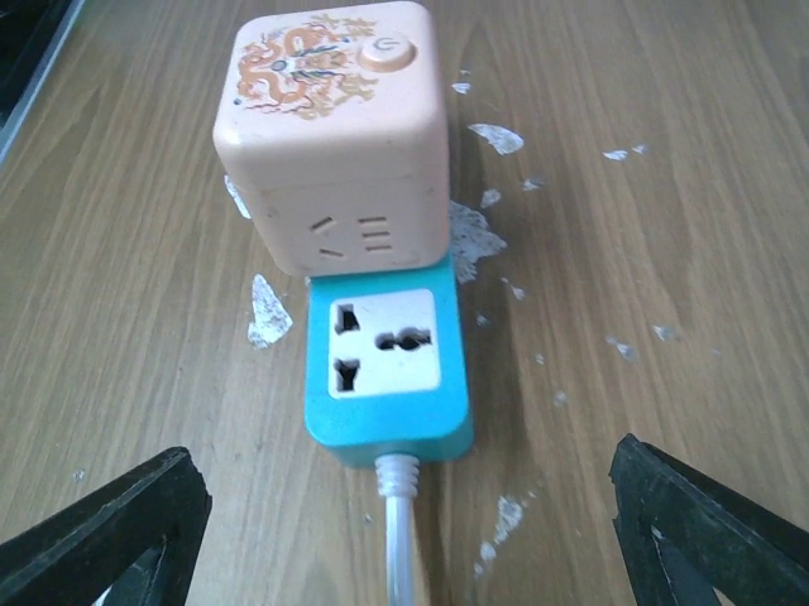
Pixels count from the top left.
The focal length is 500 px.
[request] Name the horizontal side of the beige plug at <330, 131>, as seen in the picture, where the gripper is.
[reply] right
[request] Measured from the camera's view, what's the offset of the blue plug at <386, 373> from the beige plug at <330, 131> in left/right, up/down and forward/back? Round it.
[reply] 1 centimetre right, 6 centimetres down and 3 centimetres forward
